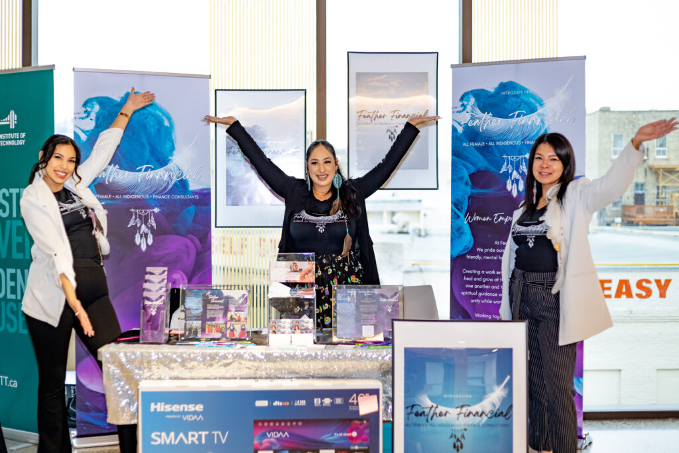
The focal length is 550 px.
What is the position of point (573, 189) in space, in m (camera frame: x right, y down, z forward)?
(1.08, -0.17, 2.54)

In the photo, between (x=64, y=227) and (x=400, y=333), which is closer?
(x=400, y=333)

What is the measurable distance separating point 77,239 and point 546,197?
2.35 meters

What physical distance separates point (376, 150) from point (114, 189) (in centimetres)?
178

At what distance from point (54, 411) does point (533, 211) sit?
2.59m

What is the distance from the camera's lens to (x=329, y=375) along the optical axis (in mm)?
2260

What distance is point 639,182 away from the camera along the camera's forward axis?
161 inches

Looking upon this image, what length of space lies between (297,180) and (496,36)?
1886 millimetres

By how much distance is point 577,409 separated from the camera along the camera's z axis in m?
3.36

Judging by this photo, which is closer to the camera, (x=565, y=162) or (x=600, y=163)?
(x=565, y=162)

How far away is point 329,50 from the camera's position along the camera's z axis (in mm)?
3988

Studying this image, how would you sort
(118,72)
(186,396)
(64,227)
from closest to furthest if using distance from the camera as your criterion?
(186,396), (64,227), (118,72)

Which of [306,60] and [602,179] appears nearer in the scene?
[602,179]

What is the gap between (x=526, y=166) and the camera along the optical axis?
11.8 ft

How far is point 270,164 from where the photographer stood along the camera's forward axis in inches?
125

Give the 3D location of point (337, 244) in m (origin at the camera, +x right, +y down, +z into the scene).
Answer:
(-0.01, 0.09, 2.91)

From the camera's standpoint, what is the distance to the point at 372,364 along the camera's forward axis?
2.27m

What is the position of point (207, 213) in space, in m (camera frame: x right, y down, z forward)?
(-0.89, -0.09, 3.73)

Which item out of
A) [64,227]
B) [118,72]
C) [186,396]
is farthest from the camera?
[118,72]

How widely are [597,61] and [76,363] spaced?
4054mm

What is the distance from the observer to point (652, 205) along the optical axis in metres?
4.06

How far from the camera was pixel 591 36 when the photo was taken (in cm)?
384

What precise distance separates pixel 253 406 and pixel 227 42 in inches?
108
